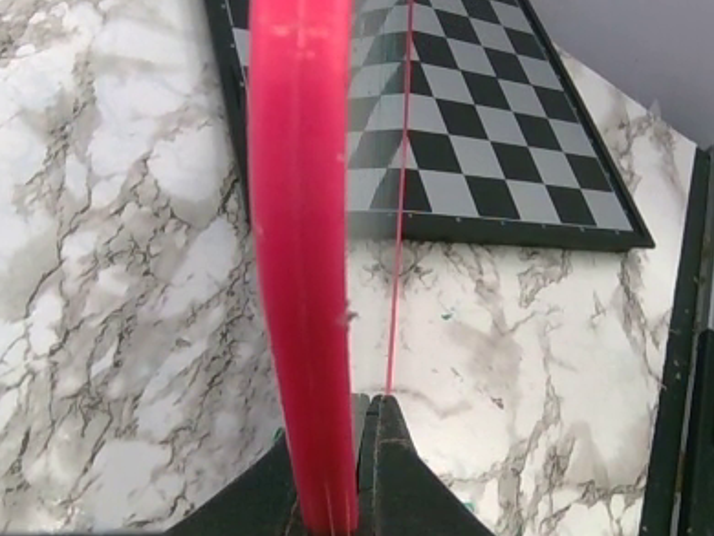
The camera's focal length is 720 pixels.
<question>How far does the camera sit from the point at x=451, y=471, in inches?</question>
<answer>Approximately 14.8 in</answer>
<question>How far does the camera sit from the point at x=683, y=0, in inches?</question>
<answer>Approximately 27.0 in</answer>
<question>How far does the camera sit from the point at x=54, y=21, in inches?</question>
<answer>Approximately 17.6 in</answer>
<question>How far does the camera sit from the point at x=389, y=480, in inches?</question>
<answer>Approximately 3.8 in</answer>
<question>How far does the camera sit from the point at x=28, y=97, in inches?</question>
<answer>Approximately 16.0 in</answer>
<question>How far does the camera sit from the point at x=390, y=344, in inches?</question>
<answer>Approximately 15.7 in</answer>
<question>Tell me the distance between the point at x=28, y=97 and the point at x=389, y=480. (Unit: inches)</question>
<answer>Approximately 14.9 in</answer>
